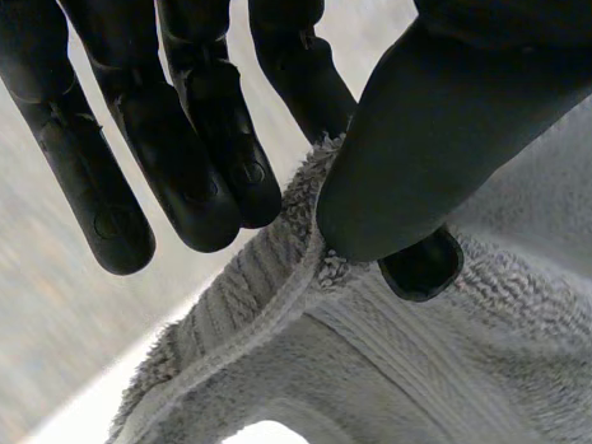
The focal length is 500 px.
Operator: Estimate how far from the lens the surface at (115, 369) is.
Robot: 704mm
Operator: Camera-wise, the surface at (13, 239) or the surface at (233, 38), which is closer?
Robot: the surface at (13, 239)
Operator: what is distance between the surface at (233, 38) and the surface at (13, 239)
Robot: 419mm
